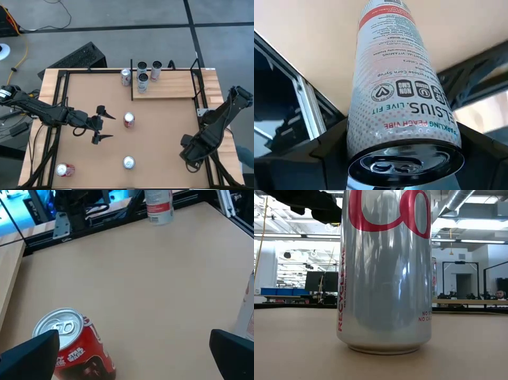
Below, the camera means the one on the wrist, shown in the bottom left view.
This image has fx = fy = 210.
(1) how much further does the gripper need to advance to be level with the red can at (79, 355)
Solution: About 7.9 centimetres.
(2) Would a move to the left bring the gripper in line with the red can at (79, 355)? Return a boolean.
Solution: True
